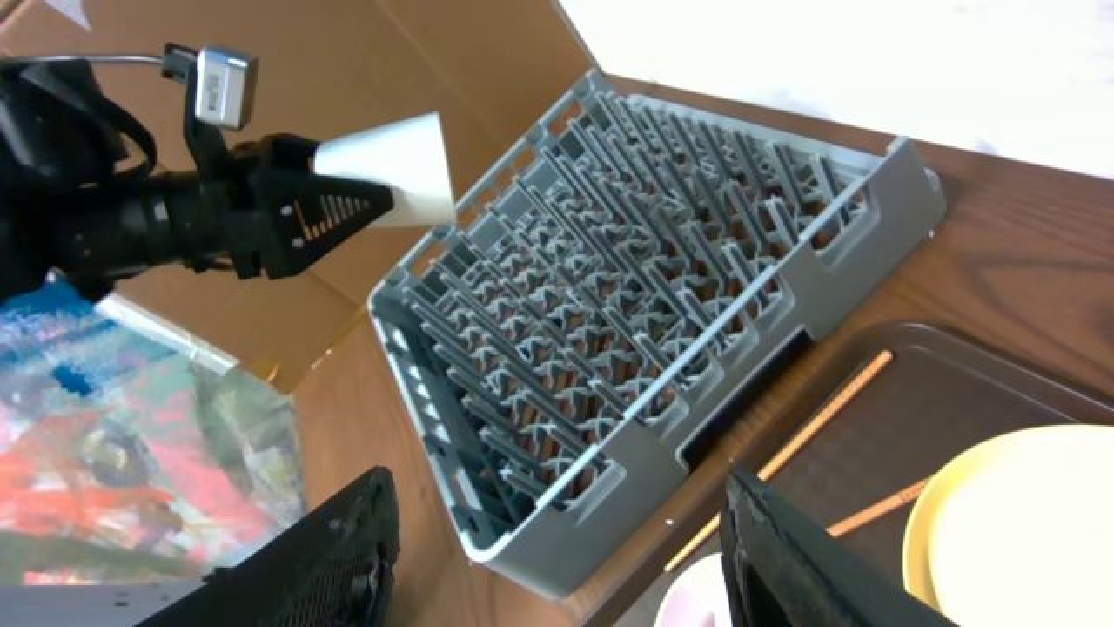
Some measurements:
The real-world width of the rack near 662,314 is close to 0.493 metres.
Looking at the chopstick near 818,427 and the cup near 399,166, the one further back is the chopstick.
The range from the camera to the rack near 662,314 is 0.569 metres.
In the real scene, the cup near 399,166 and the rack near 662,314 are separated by 0.312 metres, point to point.
